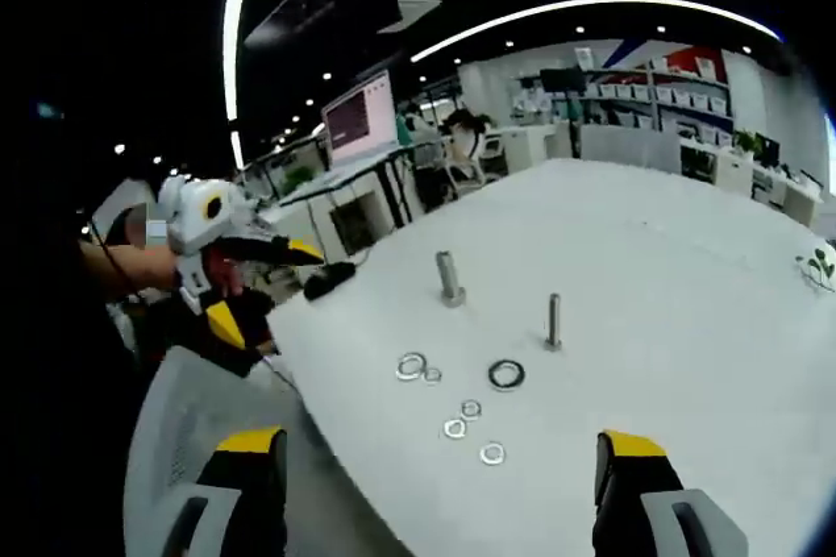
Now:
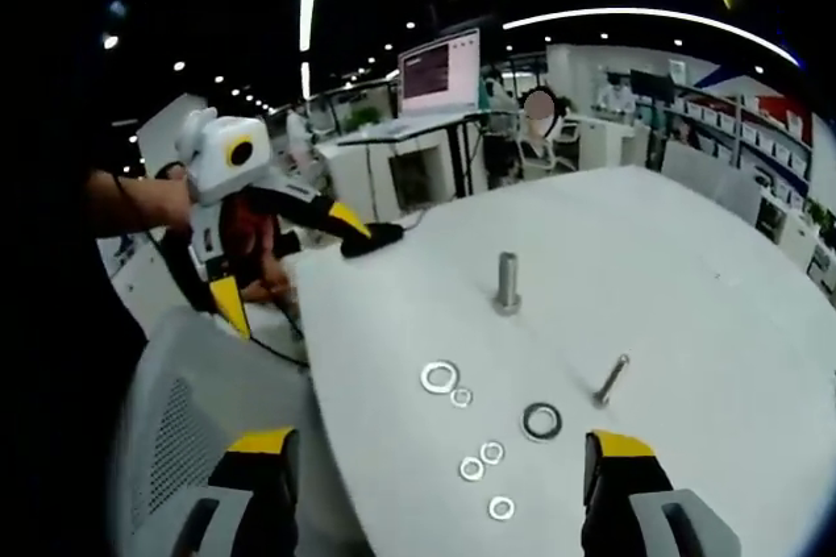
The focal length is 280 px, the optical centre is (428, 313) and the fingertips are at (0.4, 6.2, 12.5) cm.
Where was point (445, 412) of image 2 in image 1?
[421, 391]
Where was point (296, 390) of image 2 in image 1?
[290, 412]
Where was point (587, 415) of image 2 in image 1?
[544, 359]
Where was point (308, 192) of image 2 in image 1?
[268, 235]
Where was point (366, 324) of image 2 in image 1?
[339, 345]
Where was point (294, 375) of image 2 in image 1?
[287, 401]
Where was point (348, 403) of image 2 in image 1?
[336, 408]
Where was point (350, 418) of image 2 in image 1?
[341, 419]
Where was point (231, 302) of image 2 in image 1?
[226, 320]
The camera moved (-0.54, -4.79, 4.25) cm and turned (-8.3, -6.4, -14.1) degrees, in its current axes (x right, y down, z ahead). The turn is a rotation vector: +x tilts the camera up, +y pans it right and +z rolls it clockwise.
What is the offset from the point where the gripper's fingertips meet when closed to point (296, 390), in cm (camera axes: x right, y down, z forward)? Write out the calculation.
Same point in image 1: (290, 412)
Lens distortion: significant, but it mostly cancels in the depth
Corrected for the turn = (290, 412) rotated by (8.3, 6.4, 14.1) degrees = (317, 335)
Shift in y = 335 - 390 = -55 px
Pixels from centre = 335 - 313 = 22 px
Depth = (focal length * move down - pixels from centre * move ahead) / shift = (280 * (-4.79) - 22 * 4.25) / (-55) = (-1341.2 - 93.5) / (-55) = -1434.7 / (-55) = 26.1 cm
Right of the camera ≈ -13.8 cm
Down from the camera ≈ 8.0 cm
Offset = (right, down, depth) - fingertips = (-13.8, 8.0, 26.1) - (0.4, 6.2, 12.5) = (-14.2, 1.8, 13.6) cm
Between the fingers? no
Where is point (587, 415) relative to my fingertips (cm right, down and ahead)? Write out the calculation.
Same point in image 1: (544, 359)
Lens distortion: too large to triangulate
Estimated depth ≈ 19.6 cm
Right of the camera ≈ 13.3 cm
Down from the camera ≈ 8.5 cm
Offset = (right, down, depth) - fingertips = (13.3, 8.5, 19.6) - (0.4, 6.2, 12.5) = (12.9, 2.3, 7.1) cm
Between the fingers? no
